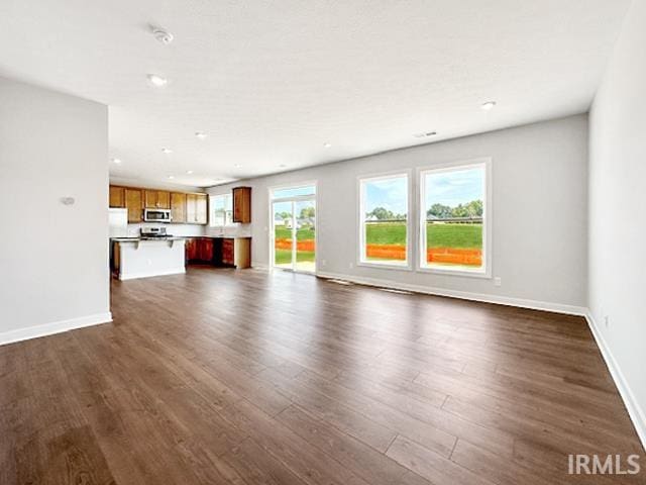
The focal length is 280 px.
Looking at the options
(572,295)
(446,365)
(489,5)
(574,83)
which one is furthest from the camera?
(572,295)

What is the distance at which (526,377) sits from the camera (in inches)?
88.0

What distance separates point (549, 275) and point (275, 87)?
4.48m

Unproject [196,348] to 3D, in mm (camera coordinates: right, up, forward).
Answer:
(-1244, -1036, 2781)

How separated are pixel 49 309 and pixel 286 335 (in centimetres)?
266

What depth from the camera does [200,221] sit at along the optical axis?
1034 centimetres

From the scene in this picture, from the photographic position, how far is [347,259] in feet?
21.4

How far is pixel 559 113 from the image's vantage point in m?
3.83

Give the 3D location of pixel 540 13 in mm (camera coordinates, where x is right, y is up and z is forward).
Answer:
(1587, 1668, 2066)

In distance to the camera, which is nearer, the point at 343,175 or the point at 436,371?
the point at 436,371

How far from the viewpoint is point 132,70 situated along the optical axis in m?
2.77

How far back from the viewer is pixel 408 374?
229 centimetres

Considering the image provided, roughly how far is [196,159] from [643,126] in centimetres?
685

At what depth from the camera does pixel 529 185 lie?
4219 mm

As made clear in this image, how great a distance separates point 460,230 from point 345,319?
2.74 m

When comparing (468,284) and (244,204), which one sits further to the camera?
(244,204)

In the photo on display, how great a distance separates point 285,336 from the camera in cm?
309

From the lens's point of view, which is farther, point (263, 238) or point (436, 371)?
point (263, 238)

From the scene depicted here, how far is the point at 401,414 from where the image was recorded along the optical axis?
1780 mm

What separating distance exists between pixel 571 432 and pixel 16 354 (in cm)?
442

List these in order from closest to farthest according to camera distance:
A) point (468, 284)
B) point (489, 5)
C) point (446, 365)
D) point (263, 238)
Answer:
1. point (489, 5)
2. point (446, 365)
3. point (468, 284)
4. point (263, 238)

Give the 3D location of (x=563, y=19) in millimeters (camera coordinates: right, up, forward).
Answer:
(1803, 1667, 2121)

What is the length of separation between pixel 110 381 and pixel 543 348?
152 inches
